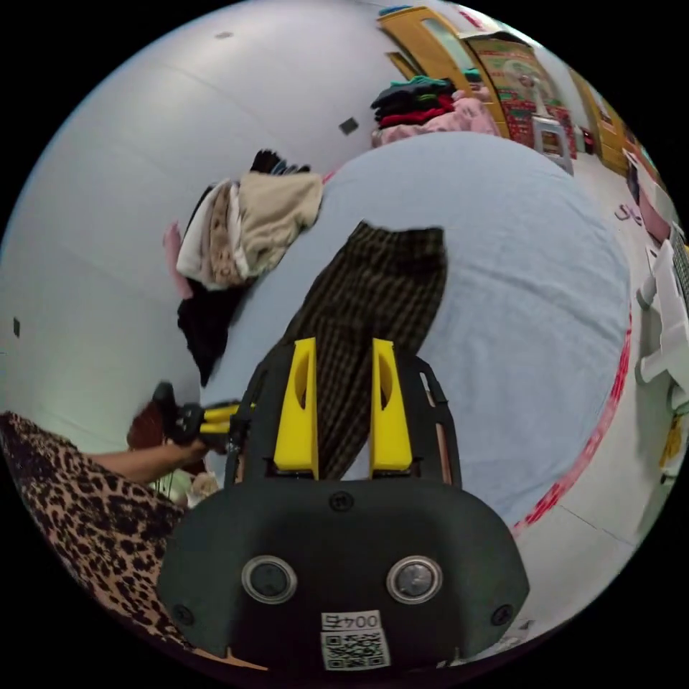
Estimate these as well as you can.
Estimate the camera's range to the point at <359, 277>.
307mm
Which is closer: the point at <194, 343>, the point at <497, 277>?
the point at <497, 277>
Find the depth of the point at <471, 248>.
233mm
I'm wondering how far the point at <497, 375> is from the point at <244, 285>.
839mm
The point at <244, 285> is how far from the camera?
723mm
